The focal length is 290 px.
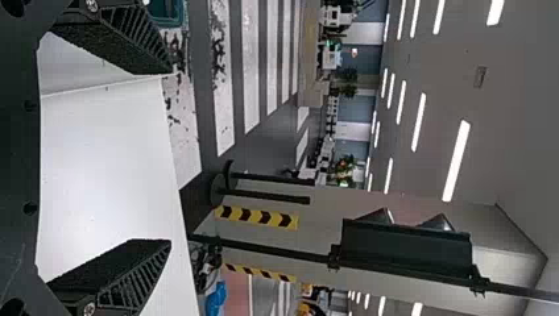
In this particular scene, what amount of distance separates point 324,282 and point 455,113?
3.163 meters

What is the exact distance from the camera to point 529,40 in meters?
2.601

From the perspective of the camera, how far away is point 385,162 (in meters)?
9.607

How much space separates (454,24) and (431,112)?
59.10 inches

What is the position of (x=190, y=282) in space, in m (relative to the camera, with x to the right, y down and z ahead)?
(-0.247, 0.350, 0.789)

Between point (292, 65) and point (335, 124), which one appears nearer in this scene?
point (292, 65)

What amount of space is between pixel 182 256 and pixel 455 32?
17.477ft

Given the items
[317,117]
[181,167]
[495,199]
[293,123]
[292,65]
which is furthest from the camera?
[317,117]

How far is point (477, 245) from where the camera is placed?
2244 mm

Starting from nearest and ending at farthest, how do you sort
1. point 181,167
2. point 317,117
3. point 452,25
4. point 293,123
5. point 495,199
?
1. point 181,167
2. point 495,199
3. point 452,25
4. point 293,123
5. point 317,117

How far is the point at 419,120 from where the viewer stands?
5.948 meters

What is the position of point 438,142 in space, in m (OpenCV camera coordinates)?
(2.666, -0.233, 4.779)

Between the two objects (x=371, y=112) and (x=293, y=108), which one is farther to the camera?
(x=371, y=112)

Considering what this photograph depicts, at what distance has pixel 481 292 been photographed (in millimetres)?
1512

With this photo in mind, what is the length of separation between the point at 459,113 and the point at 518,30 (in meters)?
1.398

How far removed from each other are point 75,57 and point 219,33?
2.249 metres

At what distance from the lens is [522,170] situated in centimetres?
250.2

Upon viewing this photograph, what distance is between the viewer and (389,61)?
37.550 feet

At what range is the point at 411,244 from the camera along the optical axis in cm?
165.3

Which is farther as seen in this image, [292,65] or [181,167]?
[292,65]

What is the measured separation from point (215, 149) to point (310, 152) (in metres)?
7.781

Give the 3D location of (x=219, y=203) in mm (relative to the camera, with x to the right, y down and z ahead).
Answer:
(-569, 444, 2708)

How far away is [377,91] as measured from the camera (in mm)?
14507
